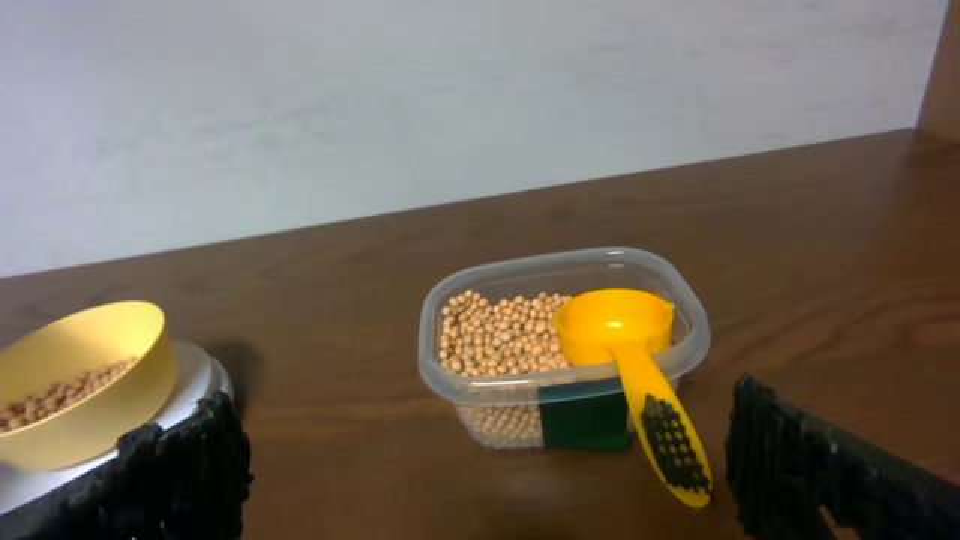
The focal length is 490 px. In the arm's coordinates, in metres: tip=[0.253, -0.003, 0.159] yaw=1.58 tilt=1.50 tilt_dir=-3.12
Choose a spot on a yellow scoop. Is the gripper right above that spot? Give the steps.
Yellow scoop: pixel (615, 321)
Spot straight below the gripper: below the picture
Gap right in the picture ≈ 0.067 m
Gap up in the picture ≈ 0.175 m
Picture right, in the arm's axes = (cos(yaw), sin(yaw)) = (cos(1.58), sin(1.58)) = (-0.009, 1.000)
Picture up, in the arm's axes = (-sin(yaw), cos(yaw)) = (-1.000, -0.009)
Move = gap right * picture right + gap up * picture up = 0.067 * (-0.009, 1.000) + 0.175 * (-1.000, -0.009) = (-0.176, 0.065) m
Goal = tip + move = (0.253, -0.003) + (-0.176, 0.065) = (0.077, 0.062) m
Distance to move = sqrt((-0.176)^2 + 0.065^2) = 0.188 m
Lined up (within 0.02 m)? 0.188 >= 0.02, so no
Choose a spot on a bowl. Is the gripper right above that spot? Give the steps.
Bowl: pixel (114, 332)
Spot straight below the gripper: below the picture
Gap right in the picture ≈ -0.280 m
Gap up in the picture ≈ 0.214 m
Picture right, in the arm's axes = (cos(yaw), sin(yaw)) = (cos(1.58), sin(1.58)) = (-0.009, 1.000)
Picture up, in the arm's axes = (-sin(yaw), cos(yaw)) = (-1.000, -0.009)
Move = gap right * picture right + gap up * picture up = -0.280 * (-0.009, 1.000) + 0.214 * (-1.000, -0.009) = (-0.211, -0.282) m
Goal = tip + move = (0.253, -0.003) + (-0.211, -0.282) = (0.042, -0.285) m
Distance to move = sqrt((-0.211)^2 + (-0.282)^2) = 0.352 m
Lined up (within 0.02 m)? 0.352 >= 0.02, so no
